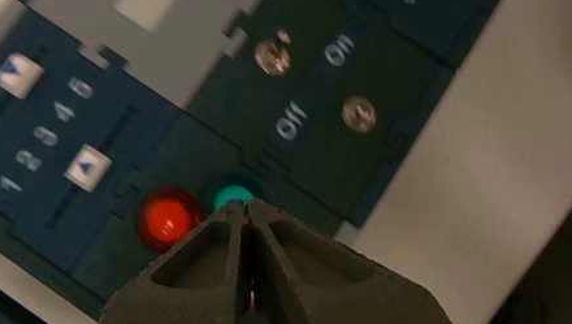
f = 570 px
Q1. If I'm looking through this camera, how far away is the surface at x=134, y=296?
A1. 84 mm

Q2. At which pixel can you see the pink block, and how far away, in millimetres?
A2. no pink block visible

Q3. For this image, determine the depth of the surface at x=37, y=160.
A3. 272 mm

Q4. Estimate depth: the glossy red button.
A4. 271 mm

